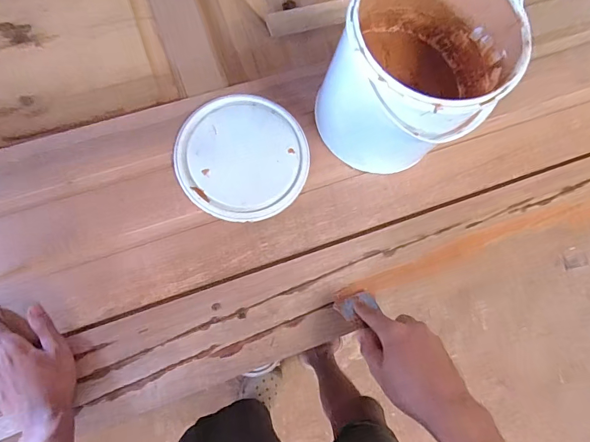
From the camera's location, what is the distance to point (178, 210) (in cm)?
50.0

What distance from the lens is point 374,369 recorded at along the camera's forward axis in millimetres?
407

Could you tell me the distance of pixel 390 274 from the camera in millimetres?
517

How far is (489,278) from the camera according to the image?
1.50 meters

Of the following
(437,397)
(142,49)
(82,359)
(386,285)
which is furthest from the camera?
(142,49)

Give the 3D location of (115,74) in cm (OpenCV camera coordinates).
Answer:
(-26.8, -21.9, 56.6)

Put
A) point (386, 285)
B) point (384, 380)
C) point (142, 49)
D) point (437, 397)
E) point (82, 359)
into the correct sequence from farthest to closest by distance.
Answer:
point (142, 49)
point (386, 285)
point (82, 359)
point (384, 380)
point (437, 397)

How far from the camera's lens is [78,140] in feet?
1.62

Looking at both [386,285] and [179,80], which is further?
[179,80]

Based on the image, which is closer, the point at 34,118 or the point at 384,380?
the point at 384,380

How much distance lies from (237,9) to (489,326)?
4.492 ft

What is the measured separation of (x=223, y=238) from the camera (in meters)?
0.50

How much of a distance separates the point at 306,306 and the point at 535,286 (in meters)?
1.38

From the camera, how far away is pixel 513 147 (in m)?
0.60

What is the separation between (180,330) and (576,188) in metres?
0.58

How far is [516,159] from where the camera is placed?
59.6cm

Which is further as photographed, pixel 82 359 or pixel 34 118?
pixel 34 118

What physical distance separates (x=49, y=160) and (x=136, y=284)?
20.0 centimetres

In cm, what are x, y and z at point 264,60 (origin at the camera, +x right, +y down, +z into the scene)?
(-4.9, -25.3, 61.3)

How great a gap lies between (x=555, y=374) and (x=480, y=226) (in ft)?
4.35

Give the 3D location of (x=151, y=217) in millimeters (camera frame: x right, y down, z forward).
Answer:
(-187, -5, 494)

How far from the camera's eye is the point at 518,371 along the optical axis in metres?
1.49

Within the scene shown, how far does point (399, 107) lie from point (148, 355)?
1.288 ft
